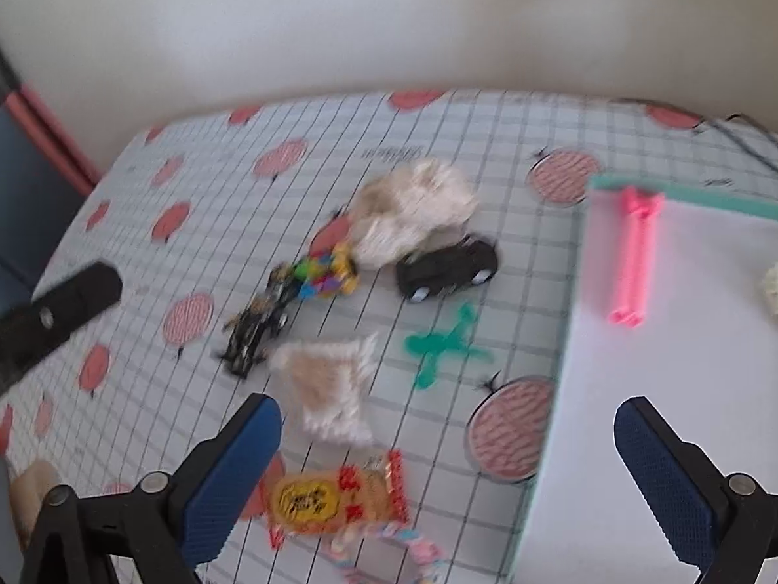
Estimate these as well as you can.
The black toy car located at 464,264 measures 1.3 inches across.
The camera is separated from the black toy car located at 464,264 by 11.2 inches.
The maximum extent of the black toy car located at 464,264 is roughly 2.9 inches.
